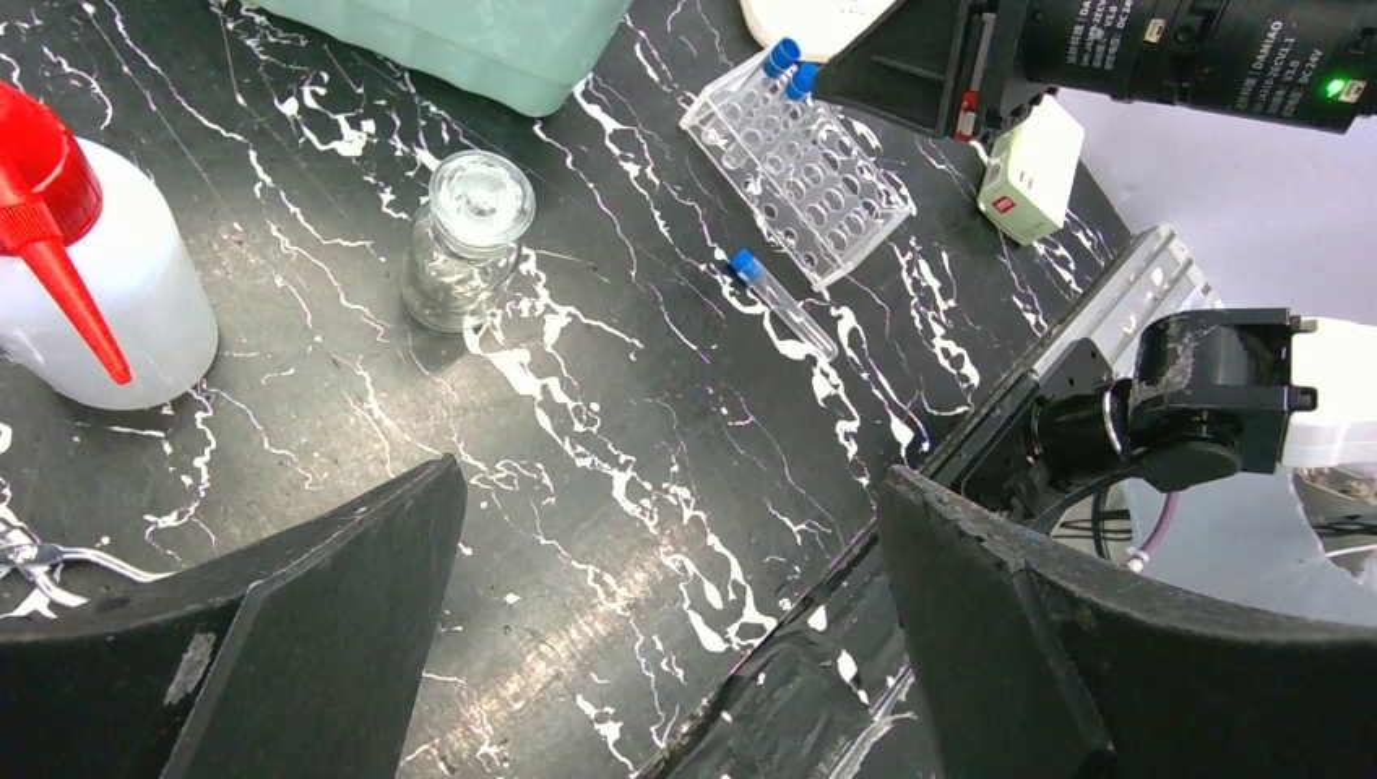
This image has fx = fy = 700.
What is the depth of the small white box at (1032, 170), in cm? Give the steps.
Real size ~ 6.3 cm
Edge pixels: (990, 159), (1072, 181)
Size in the image = sqrt((1072 - 990)**2 + (181 - 159)**2) = 85 px
Distance from the camera = focal length * real size / size in the image = 700 * 6.3 / 85 = 51.9 cm
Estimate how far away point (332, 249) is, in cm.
31.5
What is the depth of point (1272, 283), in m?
0.611
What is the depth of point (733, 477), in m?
0.372
